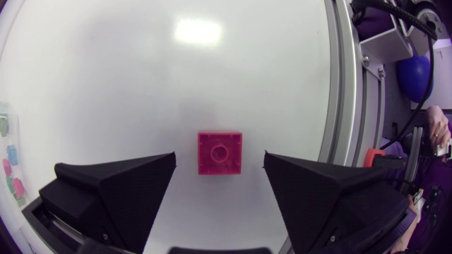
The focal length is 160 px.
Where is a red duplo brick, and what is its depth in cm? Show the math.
Location: (219, 152)
Edges: (197, 153), (241, 153)
Span in pixels = 241 − 197 = 44 px
Physical span ≈ 3.2 cm
Distance from the camera = focal length × physical span ÷ span in pixels = 160 × 3.2 ÷ 44 = 11.6 cm
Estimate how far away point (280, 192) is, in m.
0.081
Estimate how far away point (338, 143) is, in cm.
12.0
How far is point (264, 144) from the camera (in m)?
0.139
